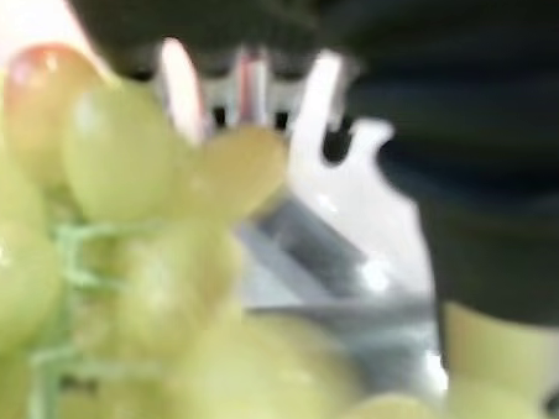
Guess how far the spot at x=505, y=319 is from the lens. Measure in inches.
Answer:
Somewhere near 2.4 in.
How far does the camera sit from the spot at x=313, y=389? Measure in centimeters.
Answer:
It's about 6.1 cm away.
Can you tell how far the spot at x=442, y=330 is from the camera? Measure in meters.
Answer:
Roughly 0.072 m from the viewpoint.
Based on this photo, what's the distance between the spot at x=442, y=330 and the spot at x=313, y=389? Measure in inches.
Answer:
It comes to 1.1 in.
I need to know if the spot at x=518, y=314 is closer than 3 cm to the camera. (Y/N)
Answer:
N
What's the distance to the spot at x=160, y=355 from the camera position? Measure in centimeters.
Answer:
Around 7.3 cm.
